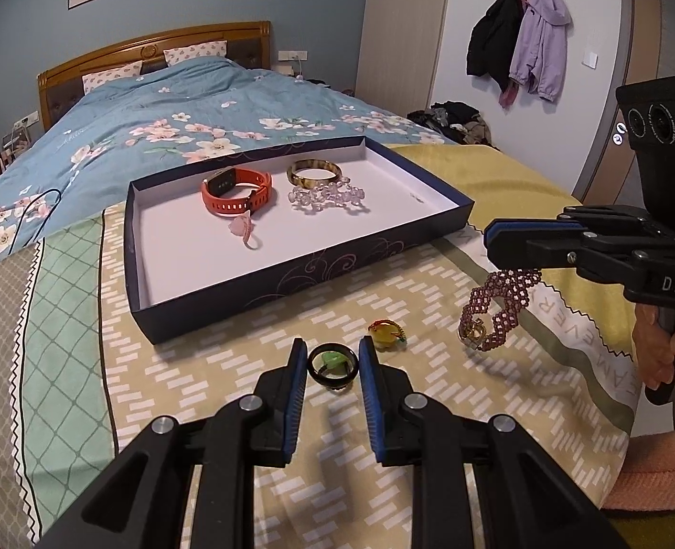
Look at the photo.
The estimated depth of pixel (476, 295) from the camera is 15 centimetres.
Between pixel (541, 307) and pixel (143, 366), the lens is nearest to pixel (143, 366).
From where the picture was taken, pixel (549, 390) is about 15 centimetres away.
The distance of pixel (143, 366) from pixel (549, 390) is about 26 centimetres.
